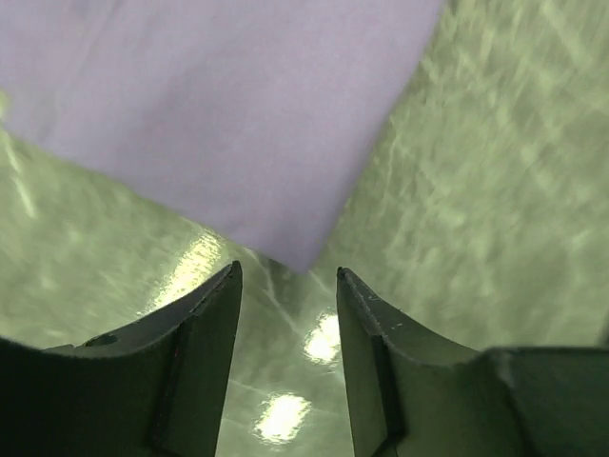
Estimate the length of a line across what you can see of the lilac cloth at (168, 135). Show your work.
Actual size ~ 22.0 cm
Endpoints: (20, 135), (375, 135)
Apparent size = 375 - 20 = 355 px
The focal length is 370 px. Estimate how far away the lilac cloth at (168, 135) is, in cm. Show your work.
Depth = focal length * actual size / apparent size = 370 * 22.0 / 355 = 22.9 cm
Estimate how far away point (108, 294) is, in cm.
22.1
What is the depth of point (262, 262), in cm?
23.4
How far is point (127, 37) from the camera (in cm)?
23.1
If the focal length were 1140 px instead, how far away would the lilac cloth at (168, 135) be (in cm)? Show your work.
Depth = focal length * actual size / apparent size = 1140 * 22.0 / 355 = 70.6 cm
